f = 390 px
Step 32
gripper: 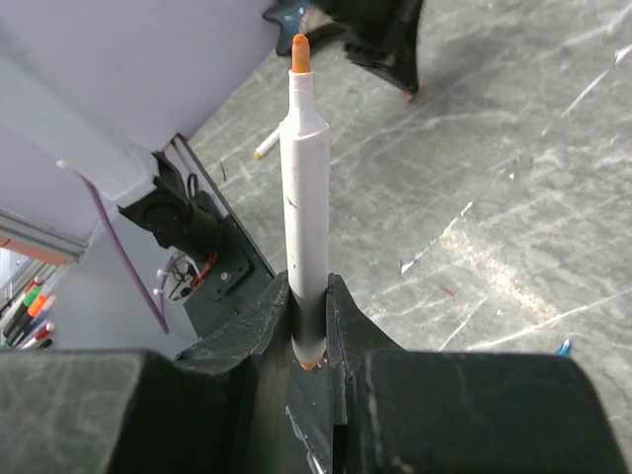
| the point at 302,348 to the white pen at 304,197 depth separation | 3 cm |
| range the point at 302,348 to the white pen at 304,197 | 6 cm |
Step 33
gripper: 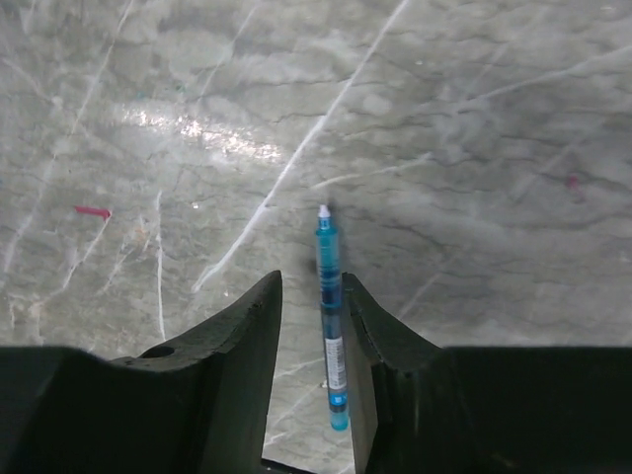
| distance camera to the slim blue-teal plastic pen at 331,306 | 17 cm |
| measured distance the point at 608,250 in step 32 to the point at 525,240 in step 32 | 6 cm |
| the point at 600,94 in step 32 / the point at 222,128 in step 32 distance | 55 cm |
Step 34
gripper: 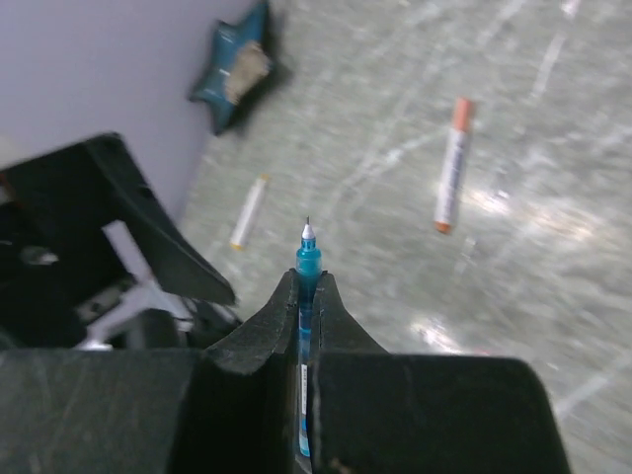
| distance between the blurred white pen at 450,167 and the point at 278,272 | 25 cm |
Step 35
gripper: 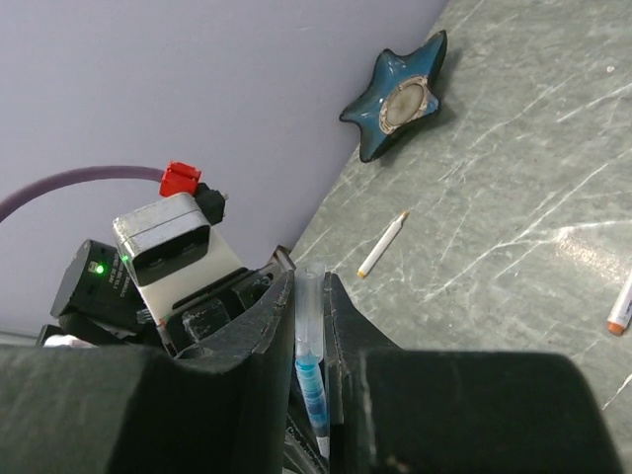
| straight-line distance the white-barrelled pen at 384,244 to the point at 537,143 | 22 cm |
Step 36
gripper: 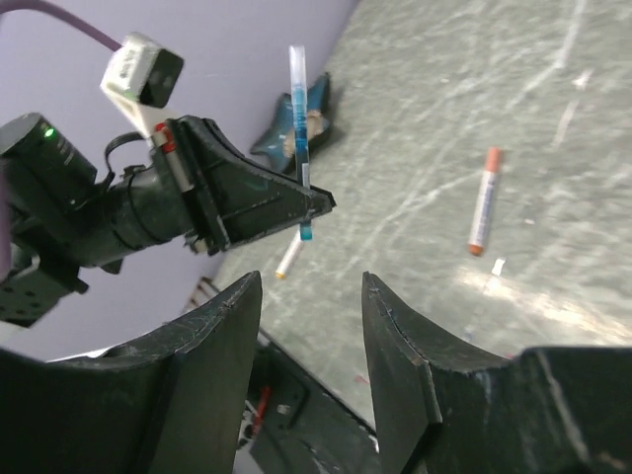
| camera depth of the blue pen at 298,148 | 28 cm |
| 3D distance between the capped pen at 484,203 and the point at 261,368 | 36 cm |
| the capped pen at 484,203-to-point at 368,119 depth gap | 21 cm |
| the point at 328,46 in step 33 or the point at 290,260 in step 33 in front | the point at 328,46 in step 33 |
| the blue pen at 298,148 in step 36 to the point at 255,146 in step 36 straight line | 51 cm |
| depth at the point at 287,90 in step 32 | 63 cm |
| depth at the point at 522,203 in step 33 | 15 cm |
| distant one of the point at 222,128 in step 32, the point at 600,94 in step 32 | the point at 222,128 in step 32 |
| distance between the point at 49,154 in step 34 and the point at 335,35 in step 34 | 40 cm |
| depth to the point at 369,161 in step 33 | 15 cm |
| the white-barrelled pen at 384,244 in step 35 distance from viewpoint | 55 cm |
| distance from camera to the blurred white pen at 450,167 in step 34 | 35 cm |
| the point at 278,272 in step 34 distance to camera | 49 cm |
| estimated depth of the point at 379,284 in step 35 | 53 cm |
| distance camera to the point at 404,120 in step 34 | 40 cm |
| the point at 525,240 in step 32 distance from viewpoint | 35 cm |
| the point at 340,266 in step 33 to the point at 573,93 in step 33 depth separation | 4 cm |
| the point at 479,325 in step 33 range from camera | 17 cm |
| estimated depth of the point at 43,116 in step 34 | 54 cm |
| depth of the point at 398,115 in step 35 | 62 cm |
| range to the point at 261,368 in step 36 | 53 cm |
